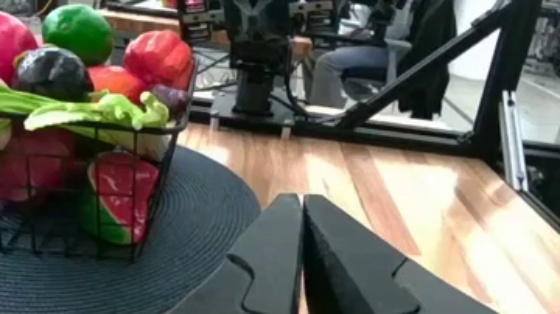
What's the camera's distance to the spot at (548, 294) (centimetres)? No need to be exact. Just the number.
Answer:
46
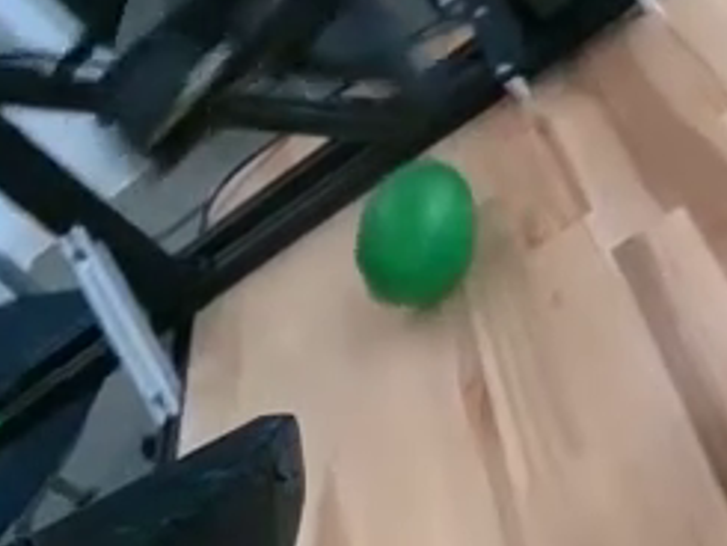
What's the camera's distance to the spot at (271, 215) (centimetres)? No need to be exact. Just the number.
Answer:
76
